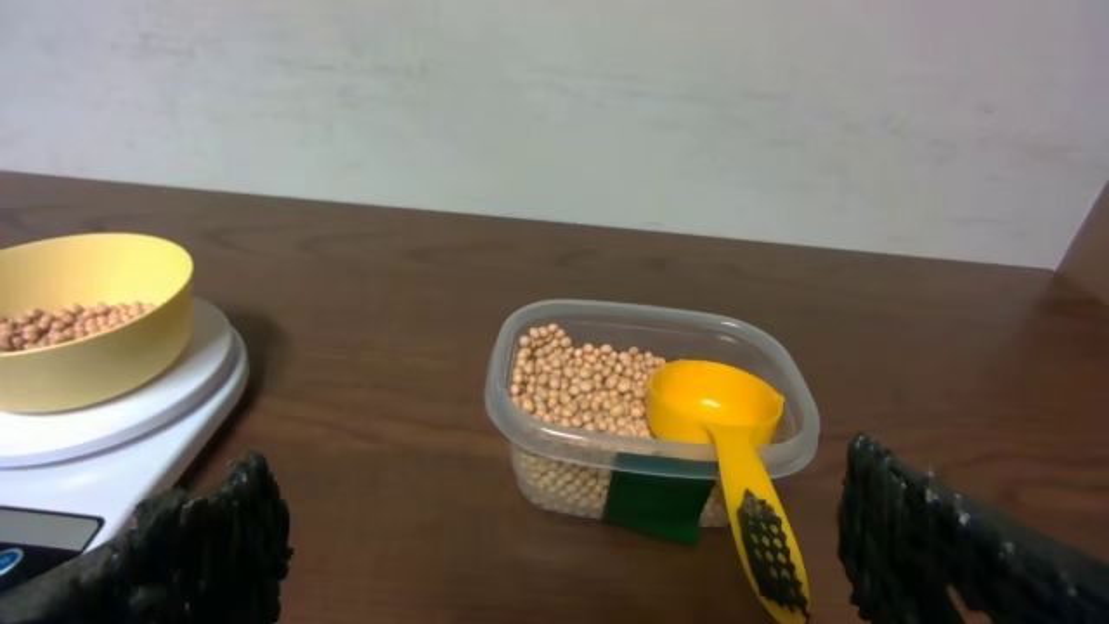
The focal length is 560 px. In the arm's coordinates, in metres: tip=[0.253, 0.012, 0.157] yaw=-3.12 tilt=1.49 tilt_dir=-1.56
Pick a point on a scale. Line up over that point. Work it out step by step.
Scale: at (90, 458)
Where the gripper would land: below the image
Gap right in the image ≈ -0.214 m
Gap up in the image ≈ 0.135 m
Image right, in the arm's axes = (cos(yaw), sin(yaw)) = (cos(-3.12), sin(-3.12)) = (-1.000, -0.022)
Image up, in the arm's axes = (-sin(yaw), cos(yaw)) = (0.022, -1.000)
Move = gap right · image right + gap up · image up = -0.214 · (-1.000, -0.022) + 0.135 · (0.022, -1.000) = (0.217, -0.130) m
Goal = tip + move = (0.253, 0.012) + (0.217, -0.130) = (0.470, -0.118) m
Length of the move = √(0.217² + (-0.130)²) = 0.253 m
Lined up before moving (within 0.02 m)? 0.253 ≥ 0.02, so no
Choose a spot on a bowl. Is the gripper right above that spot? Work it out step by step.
Bowl: at (87, 269)
Where the gripper would land: below the image
Gap right in the image ≈ -0.267 m
Gap up in the image ≈ 0.230 m
Image right, in the arm's axes = (cos(yaw), sin(yaw)) = (cos(-3.12), sin(-3.12)) = (-1.000, -0.022)
Image up, in the arm's axes = (-sin(yaw), cos(yaw)) = (0.022, -1.000)
Move = gap right · image right + gap up · image up = -0.267 · (-1.000, -0.022) + 0.230 · (0.022, -1.000) = (0.272, -0.224) m
Goal = tip + move = (0.253, 0.012) + (0.272, -0.224) = (0.525, -0.212) m
Length of the move = √(0.272² + (-0.224)²) = 0.352 m
Lined up (within 0.02 m)? 0.352 ≥ 0.02, so no
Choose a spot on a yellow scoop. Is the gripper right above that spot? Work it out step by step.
Yellow scoop: at (714, 406)
Where the gripper would land: below the image
Gap right in the image ≈ 0.093 m
Gap up in the image ≈ 0.164 m
Image right, in the arm's axes = (cos(yaw), sin(yaw)) = (cos(-3.12), sin(-3.12)) = (-1.000, -0.022)
Image up, in the arm's axes = (-sin(yaw), cos(yaw)) = (0.022, -1.000)
Move = gap right · image right + gap up · image up = 0.093 · (-1.000, -0.022) + 0.164 · (0.022, -1.000) = (-0.089, -0.166) m
Goal = tip + move = (0.253, 0.012) + (-0.089, -0.166) = (0.164, -0.154) m
Length of the move = √((-0.089)² + (-0.166)²) = 0.188 m
Lined up (within 0.02 m)? 0.188 ≥ 0.02, so no
